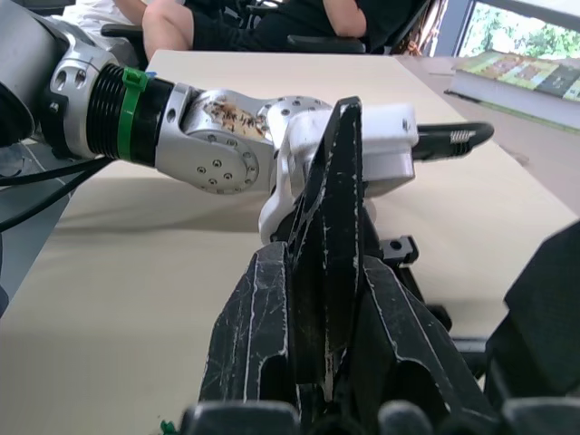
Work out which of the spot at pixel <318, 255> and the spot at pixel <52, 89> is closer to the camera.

The spot at pixel <318, 255>

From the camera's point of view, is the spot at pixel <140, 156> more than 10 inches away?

No

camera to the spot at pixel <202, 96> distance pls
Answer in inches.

About 8.5 inches

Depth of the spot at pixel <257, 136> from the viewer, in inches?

About 8.3 inches

